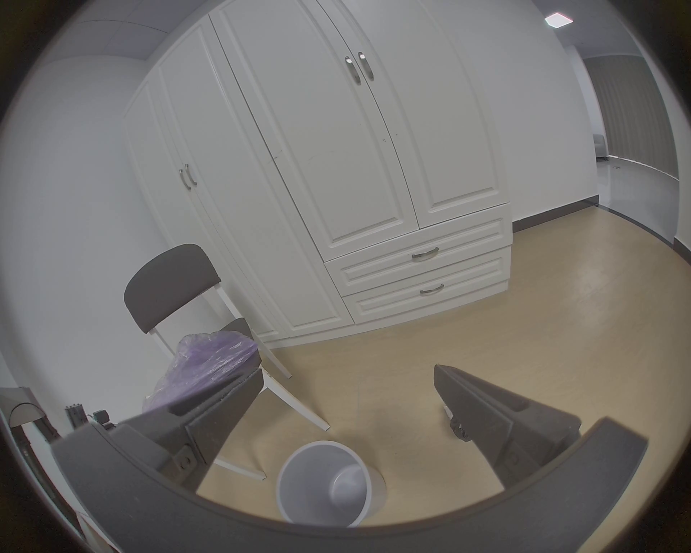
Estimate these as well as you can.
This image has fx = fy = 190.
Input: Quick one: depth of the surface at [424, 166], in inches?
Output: 21.6
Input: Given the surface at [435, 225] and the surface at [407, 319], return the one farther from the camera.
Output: surface at [407, 319]
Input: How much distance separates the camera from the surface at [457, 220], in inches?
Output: 24.5
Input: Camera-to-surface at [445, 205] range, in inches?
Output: 23.8
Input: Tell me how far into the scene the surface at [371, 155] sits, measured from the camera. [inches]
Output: 21.7
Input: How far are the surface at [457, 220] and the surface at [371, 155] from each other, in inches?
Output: 15.4
